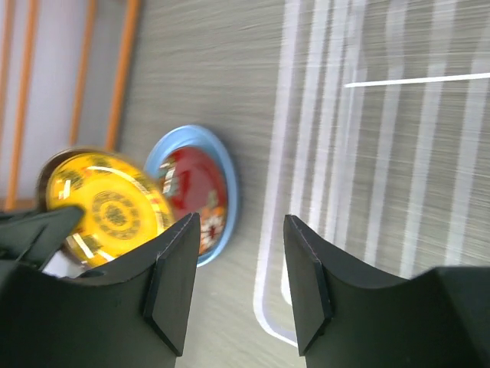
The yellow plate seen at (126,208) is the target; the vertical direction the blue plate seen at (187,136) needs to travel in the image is down.
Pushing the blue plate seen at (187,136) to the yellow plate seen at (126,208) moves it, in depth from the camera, closer
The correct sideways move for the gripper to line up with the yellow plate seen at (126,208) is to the left.
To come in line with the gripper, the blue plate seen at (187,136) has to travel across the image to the right.
